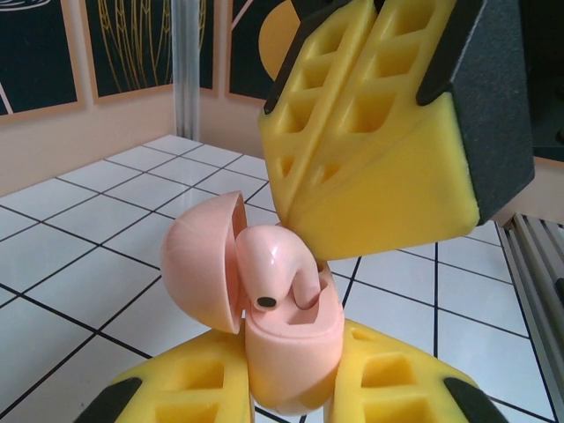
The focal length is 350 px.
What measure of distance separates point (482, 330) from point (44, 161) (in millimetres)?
650

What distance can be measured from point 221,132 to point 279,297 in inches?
31.66

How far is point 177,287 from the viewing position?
6.5cm

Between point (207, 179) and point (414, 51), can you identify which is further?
point (207, 179)

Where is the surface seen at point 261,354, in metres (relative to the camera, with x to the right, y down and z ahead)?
(-0.004, 0.026, 0.064)

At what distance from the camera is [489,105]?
0.067 meters

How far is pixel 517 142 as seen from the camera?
2.99 inches

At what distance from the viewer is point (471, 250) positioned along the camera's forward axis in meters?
0.521

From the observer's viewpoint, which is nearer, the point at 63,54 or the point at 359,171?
the point at 359,171

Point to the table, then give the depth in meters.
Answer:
(79,282), 0.371 meters

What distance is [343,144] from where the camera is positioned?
7.2 centimetres

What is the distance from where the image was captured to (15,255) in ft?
1.298

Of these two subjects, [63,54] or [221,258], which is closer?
[221,258]

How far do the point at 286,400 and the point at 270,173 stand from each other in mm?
50

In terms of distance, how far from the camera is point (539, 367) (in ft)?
1.133

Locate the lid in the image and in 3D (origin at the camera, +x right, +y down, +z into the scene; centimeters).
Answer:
(198, 260), at (-1.5, 0.8, 6.2)

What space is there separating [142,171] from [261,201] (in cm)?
22.9

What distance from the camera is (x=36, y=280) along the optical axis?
366 mm

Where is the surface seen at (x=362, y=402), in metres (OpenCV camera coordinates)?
(0.013, 0.031, 0.056)
